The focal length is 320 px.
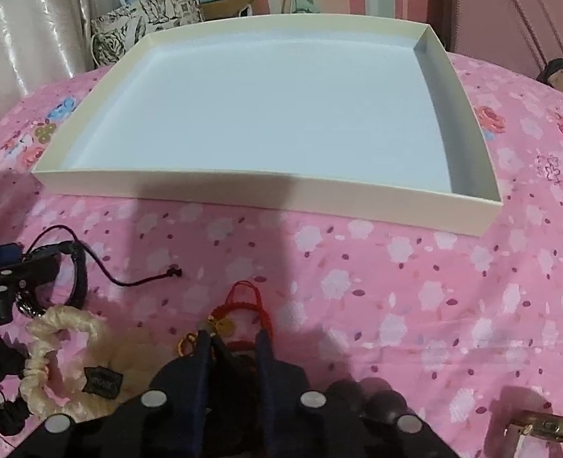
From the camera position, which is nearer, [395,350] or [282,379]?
[282,379]

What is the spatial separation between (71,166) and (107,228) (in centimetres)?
9.9

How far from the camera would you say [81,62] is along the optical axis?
0.445m

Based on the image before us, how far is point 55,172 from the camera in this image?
19.4cm

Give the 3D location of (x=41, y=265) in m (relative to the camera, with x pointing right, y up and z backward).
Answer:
(-0.153, -0.021, -0.161)

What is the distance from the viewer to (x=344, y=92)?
248mm

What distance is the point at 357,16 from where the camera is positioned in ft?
0.896

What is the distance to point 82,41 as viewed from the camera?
448mm

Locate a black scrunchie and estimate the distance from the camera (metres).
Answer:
[6,384], 0.135 metres

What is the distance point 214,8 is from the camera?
0.600m

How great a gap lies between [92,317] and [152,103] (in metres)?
0.222

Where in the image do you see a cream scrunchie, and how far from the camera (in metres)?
[59, 360], 0.145 metres

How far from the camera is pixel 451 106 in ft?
0.687

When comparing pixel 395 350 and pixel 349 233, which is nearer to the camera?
pixel 395 350

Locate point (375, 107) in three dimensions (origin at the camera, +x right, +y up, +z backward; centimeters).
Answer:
(7.6, 9.6, -23.4)

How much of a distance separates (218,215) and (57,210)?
5.80 inches

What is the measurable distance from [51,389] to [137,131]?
0.219m

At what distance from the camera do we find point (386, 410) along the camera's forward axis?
110mm

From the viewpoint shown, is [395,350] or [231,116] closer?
[395,350]

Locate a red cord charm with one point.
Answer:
(241, 314)
